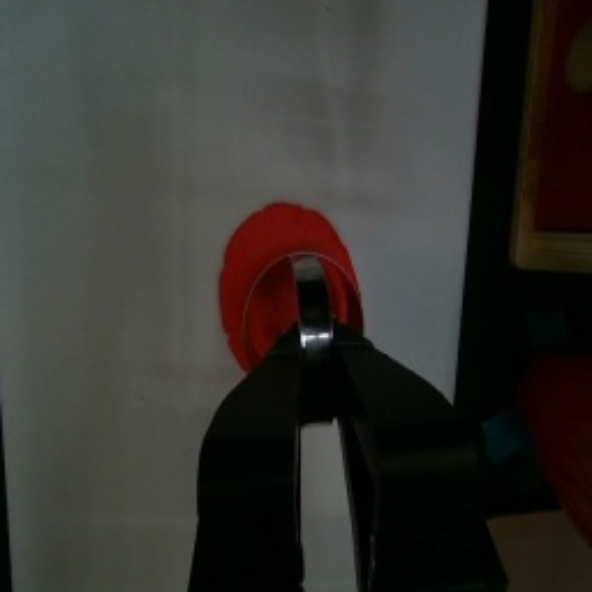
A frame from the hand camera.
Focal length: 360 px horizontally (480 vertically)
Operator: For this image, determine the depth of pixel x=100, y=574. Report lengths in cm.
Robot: 24
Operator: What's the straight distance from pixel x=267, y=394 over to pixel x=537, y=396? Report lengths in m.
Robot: 0.22
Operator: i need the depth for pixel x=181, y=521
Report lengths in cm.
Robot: 24
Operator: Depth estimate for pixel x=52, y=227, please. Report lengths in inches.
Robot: 9
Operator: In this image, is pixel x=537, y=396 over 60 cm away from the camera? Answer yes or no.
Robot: no
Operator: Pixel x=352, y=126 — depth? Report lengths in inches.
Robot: 9
